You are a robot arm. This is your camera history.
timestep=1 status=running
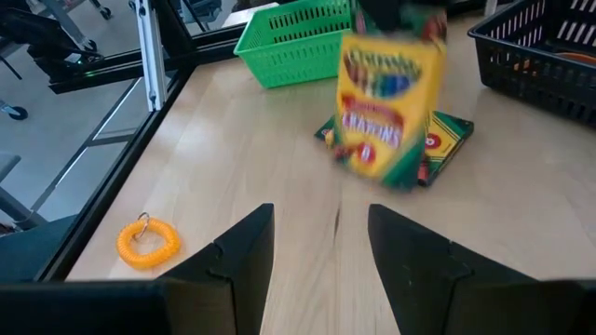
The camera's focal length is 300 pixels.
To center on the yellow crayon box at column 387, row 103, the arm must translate right.
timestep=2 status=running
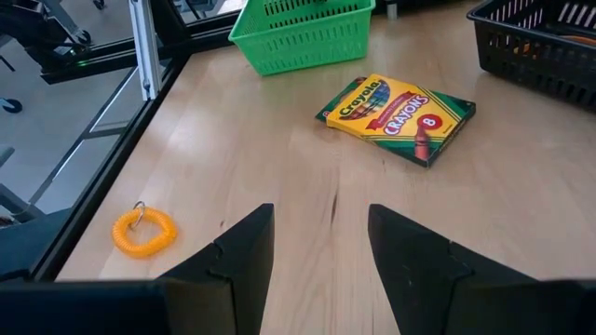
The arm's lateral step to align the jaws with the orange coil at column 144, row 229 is 13.8 cm to the left.
